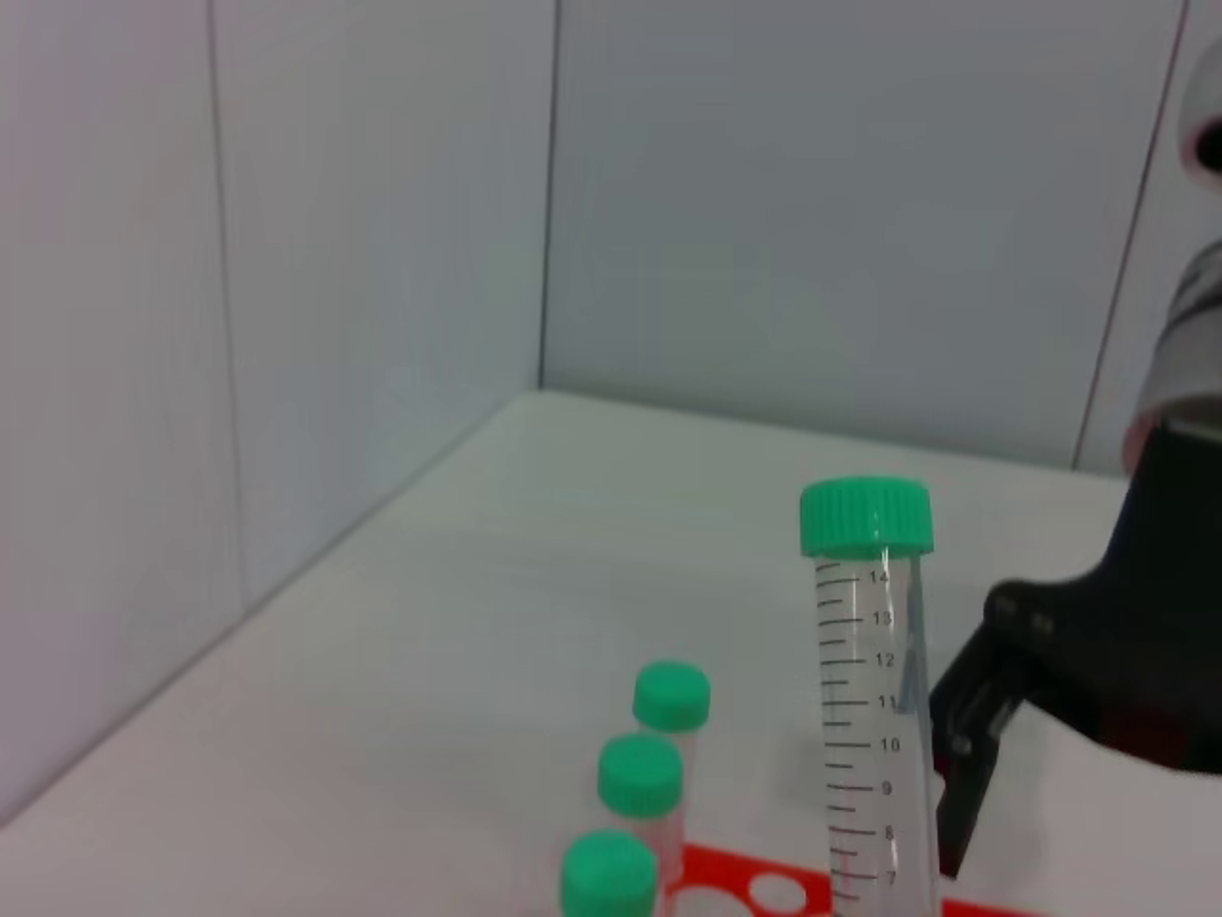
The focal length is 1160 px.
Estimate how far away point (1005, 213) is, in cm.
74.6
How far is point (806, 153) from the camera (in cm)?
76.4
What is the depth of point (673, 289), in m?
0.82
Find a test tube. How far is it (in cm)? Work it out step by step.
Position in the image: (638, 765)
Edge pixels: (610, 810), (680, 810)
Apparent size = 680 − 610 = 70 px
Actual size ≈ 1.8 cm
Depth = focal length × actual size ÷ apparent size = 1160 × 1.8 ÷ 70 = 29.8 cm
